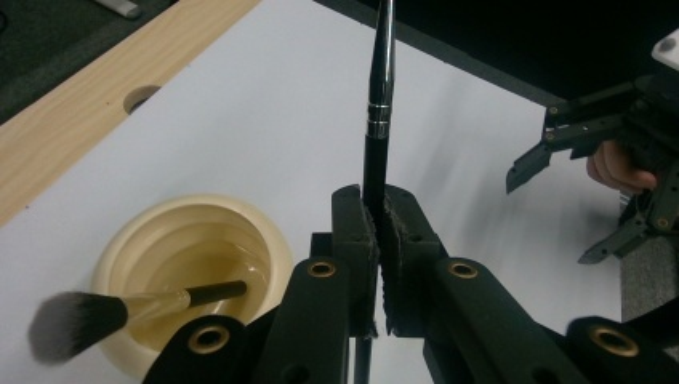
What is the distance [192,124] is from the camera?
1.113 feet

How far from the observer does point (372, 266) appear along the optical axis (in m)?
0.082

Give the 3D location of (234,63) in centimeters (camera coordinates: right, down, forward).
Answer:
(-11.8, -14.5, 38.8)

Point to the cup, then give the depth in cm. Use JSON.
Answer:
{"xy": [265, 240], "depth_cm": 18.9}

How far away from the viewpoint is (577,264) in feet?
1.123

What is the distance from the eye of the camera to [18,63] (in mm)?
1140

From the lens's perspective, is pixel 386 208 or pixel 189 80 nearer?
pixel 386 208

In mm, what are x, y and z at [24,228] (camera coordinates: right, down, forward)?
(-241, 27, 264)

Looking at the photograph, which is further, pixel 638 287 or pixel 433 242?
pixel 638 287

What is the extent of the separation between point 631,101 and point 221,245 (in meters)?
0.309

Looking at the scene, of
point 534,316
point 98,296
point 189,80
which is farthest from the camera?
point 189,80

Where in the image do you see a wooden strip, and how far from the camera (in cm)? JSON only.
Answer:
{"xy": [72, 136], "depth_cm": 33.3}

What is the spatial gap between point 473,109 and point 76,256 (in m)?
0.423

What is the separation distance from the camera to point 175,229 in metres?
0.214

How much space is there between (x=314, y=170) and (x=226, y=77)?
14.7 centimetres

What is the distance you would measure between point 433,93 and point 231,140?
245mm

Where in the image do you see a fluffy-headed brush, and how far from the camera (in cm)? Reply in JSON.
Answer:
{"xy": [76, 325], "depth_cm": 12.8}

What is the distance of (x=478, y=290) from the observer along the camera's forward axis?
0.216 ft

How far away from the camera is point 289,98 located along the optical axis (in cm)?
37.8

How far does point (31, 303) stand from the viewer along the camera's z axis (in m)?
0.240
